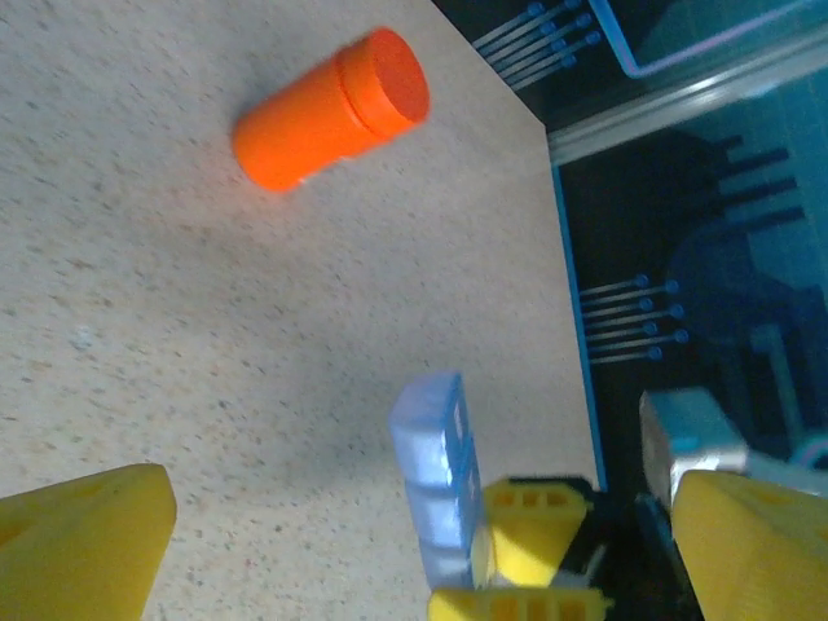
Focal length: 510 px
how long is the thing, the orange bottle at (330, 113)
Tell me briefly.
11.7 cm, roughly.

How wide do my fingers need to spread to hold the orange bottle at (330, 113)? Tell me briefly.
roughly 4.8 cm

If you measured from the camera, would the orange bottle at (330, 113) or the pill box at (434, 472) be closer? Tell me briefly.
Closer: the pill box

